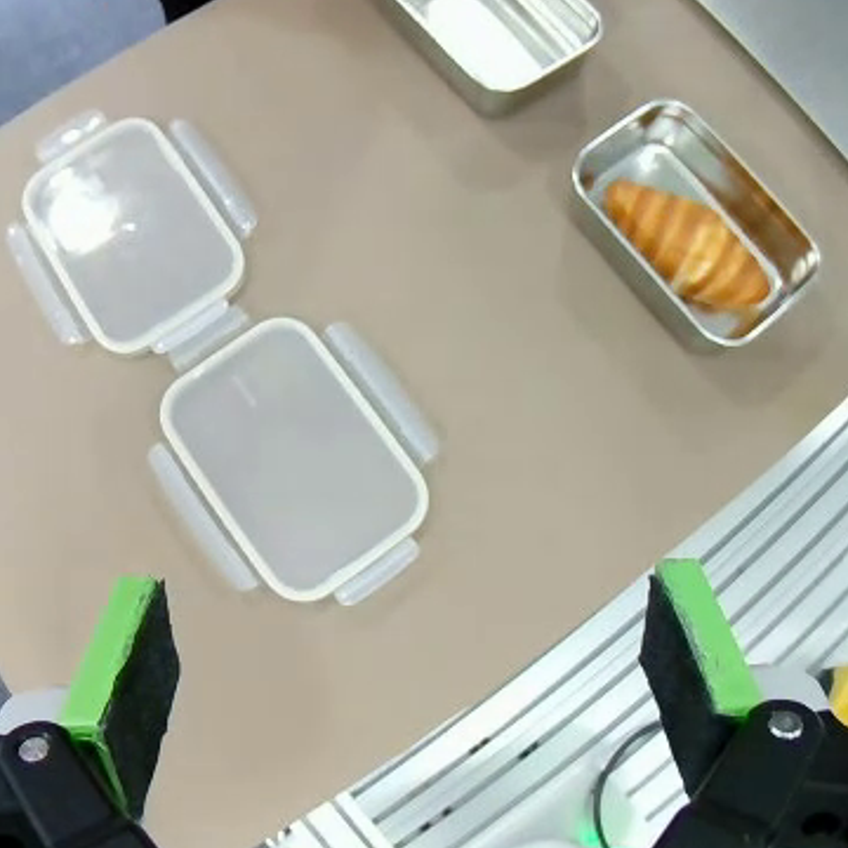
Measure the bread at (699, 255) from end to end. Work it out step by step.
True span ≈ 13.0 cm
Edges: (631, 182), (746, 307)
Apparent span = √((746 - 631)² + (307 - 182)²) = 170 px
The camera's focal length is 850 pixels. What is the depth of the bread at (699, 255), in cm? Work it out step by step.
Depth = focal length × true span / apparent span = 850 × 13.0 / 170 = 65.0 cm
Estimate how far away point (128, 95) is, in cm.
68.0
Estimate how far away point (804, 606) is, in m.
0.704
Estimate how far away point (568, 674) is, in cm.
67.8
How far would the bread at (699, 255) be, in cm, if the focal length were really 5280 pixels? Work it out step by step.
Depth = focal length × true span / apparent span = 5280 × 13.0 / 170 = 403.8 cm
